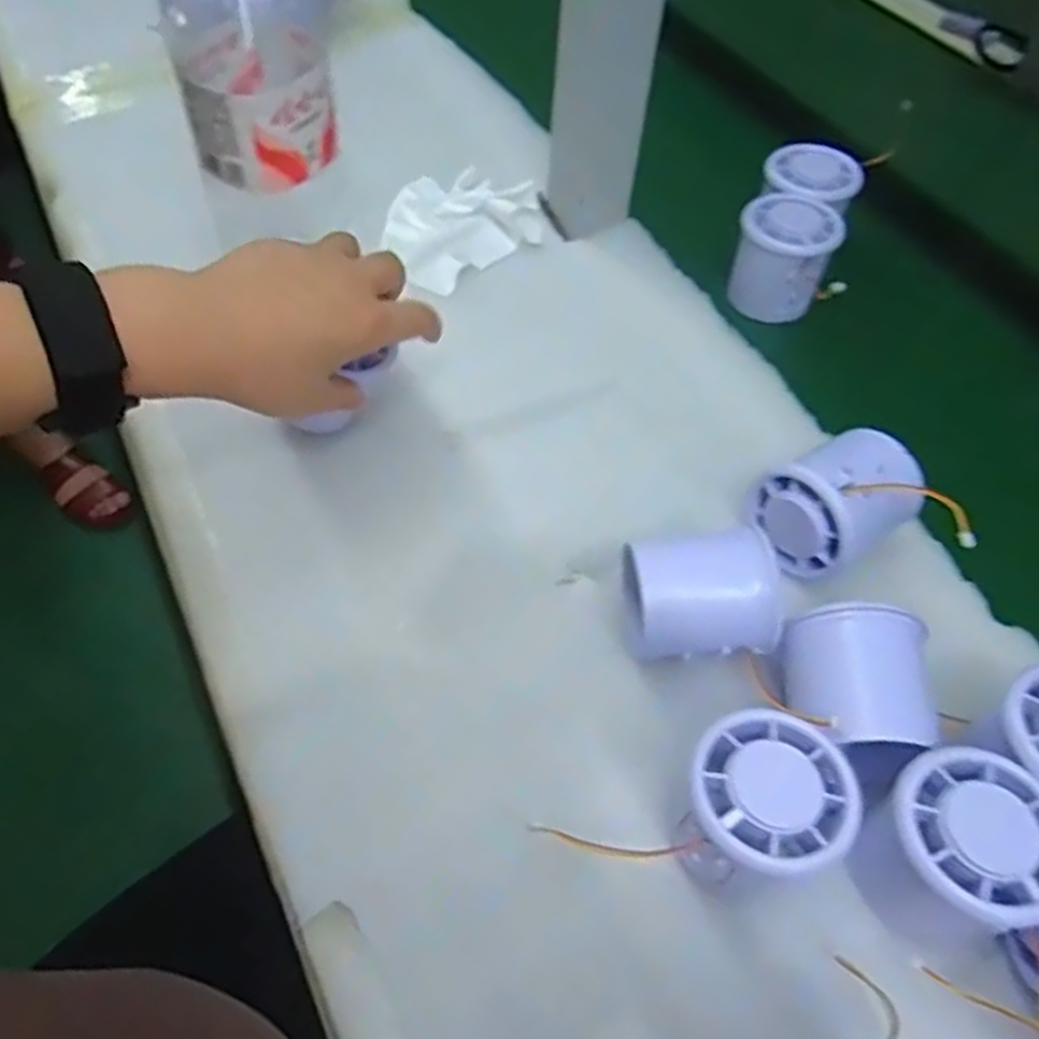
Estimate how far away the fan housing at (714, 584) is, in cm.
35.6
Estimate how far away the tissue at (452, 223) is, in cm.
54.8
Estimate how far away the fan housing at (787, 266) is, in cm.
51.1
